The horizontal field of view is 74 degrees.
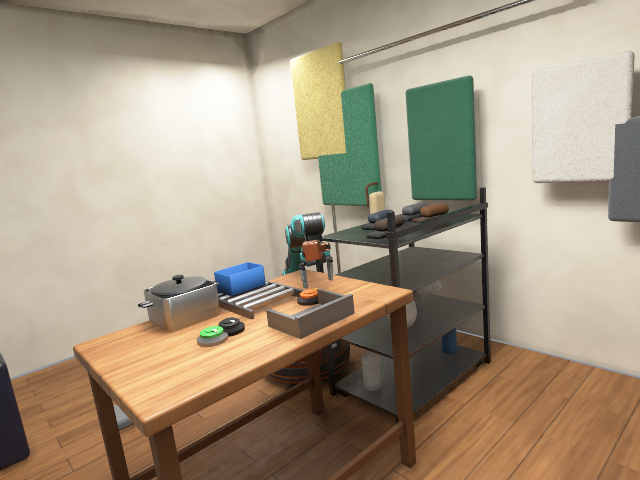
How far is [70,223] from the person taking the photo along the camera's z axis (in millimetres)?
3337

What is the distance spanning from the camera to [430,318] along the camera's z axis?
245.6 centimetres

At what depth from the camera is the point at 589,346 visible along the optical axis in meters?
2.495

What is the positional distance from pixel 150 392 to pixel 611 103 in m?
2.300

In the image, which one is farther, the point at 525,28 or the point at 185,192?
the point at 185,192

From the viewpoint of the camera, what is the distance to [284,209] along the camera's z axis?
14.457 feet

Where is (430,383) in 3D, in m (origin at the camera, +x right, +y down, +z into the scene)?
(0.620, 0.805, 2.368)

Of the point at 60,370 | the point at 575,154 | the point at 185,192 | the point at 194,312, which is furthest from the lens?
the point at 185,192

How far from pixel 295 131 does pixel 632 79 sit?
2.681 meters

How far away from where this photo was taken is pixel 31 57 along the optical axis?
3.087 meters

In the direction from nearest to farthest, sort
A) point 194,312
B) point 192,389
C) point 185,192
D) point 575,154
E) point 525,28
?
point 192,389
point 194,312
point 575,154
point 525,28
point 185,192

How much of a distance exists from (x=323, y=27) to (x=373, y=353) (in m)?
2.663

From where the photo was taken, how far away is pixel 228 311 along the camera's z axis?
169.8 cm

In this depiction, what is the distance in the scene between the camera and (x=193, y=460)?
6.718 ft

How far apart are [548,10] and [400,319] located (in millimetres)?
1902

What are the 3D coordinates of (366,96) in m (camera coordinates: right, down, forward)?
(0.338, -1.044, 3.071)

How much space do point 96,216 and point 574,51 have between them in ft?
11.487

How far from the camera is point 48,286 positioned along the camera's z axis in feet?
10.725

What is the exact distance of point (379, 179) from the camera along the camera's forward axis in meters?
3.172

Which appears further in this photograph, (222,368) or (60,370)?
(60,370)

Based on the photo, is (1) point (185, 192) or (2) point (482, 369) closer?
(2) point (482, 369)

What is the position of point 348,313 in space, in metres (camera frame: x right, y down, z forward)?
(0.102, 0.263, 1.509)

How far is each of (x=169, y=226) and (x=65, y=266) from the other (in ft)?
2.933
